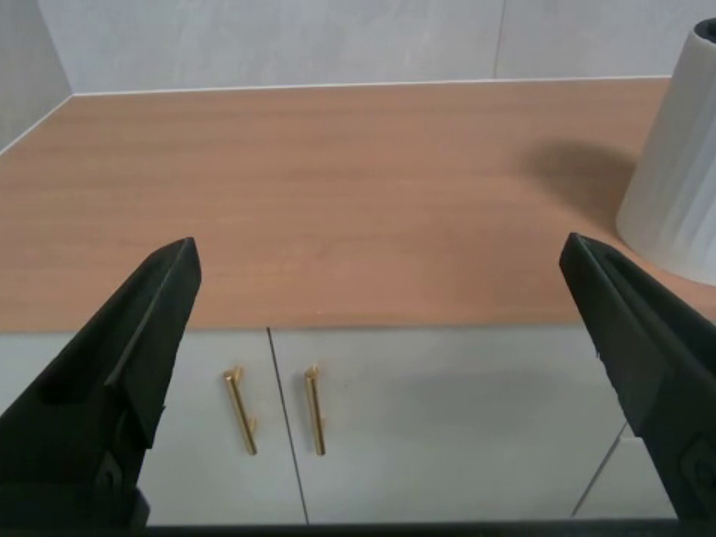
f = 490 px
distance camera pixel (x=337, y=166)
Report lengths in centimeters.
Approximately 62.9cm.
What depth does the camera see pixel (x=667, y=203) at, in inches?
Approximately 17.0in.
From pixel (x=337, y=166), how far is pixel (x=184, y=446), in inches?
Approximately 15.4in.
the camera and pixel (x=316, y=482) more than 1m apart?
No.
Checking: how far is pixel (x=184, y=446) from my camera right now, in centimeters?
Approximately 55.8cm.
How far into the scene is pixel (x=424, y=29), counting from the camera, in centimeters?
Approximately 82.7cm.
